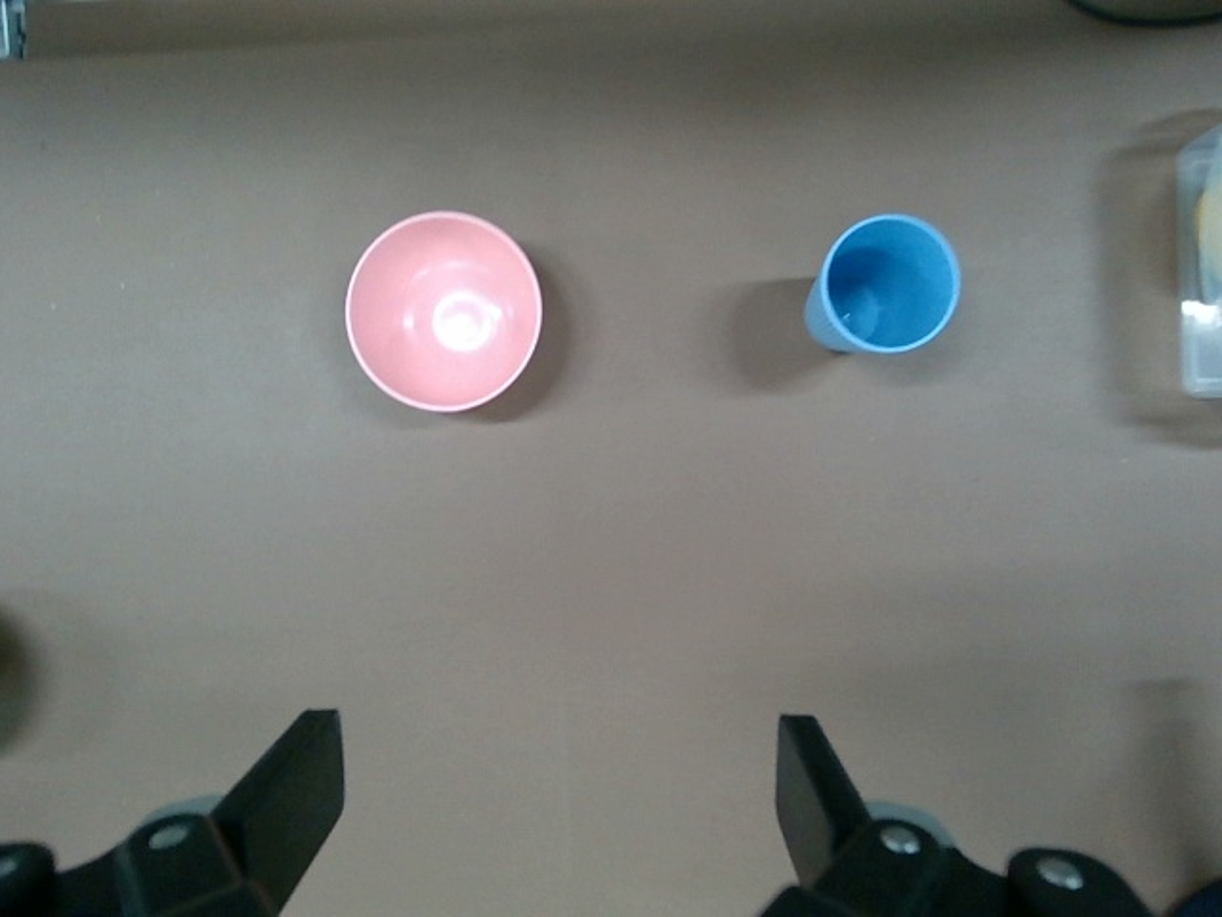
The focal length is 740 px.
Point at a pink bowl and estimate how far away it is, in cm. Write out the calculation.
Pixel: (443, 291)
Edges: (443, 213), (443, 411)
Size in pixels = 411 - 213 = 198 px
Actual size ≈ 13.7 cm
Depth = focal length × actual size / size in pixels = 740 × 13.7 / 198 = 51.2 cm
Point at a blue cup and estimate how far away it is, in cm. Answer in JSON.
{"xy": [884, 295], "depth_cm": 52.9}
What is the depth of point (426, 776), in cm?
56.5
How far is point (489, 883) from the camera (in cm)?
56.5
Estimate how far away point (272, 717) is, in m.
0.568
